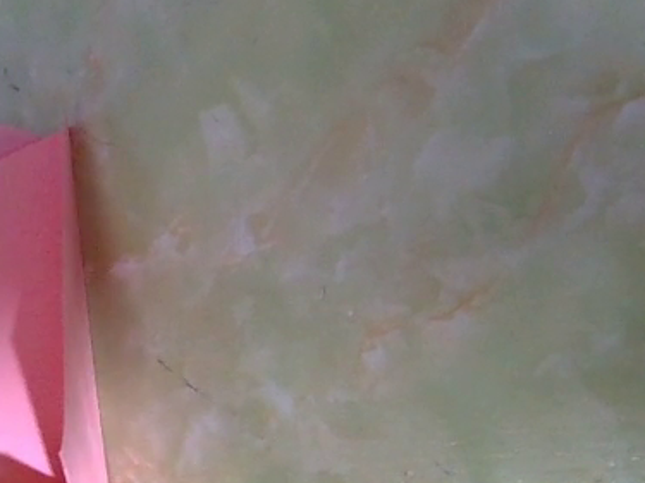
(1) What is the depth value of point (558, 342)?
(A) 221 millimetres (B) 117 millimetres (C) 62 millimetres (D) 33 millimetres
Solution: B
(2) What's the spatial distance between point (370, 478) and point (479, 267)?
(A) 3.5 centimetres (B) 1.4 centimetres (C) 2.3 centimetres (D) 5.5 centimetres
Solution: D
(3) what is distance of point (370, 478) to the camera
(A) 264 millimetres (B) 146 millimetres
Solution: B
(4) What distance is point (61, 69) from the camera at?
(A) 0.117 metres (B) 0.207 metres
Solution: B
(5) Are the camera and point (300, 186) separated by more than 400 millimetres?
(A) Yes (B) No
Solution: B
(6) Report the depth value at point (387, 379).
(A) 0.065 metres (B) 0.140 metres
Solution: B
